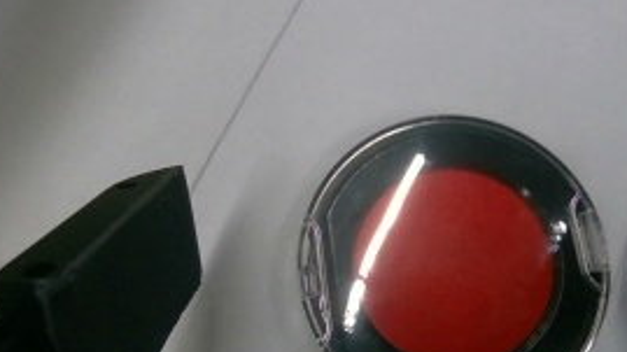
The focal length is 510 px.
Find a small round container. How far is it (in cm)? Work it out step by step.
Location: (455, 252)
Edge pixels: (301, 269), (607, 269)
Apparent size = 607 - 301 = 306 px
Real size ≈ 6.2 cm
Depth = focal length * real size / apparent size = 510 * 6.2 / 306 = 10.3 cm
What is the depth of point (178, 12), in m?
0.123
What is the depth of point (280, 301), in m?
0.108
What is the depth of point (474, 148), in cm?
10.8
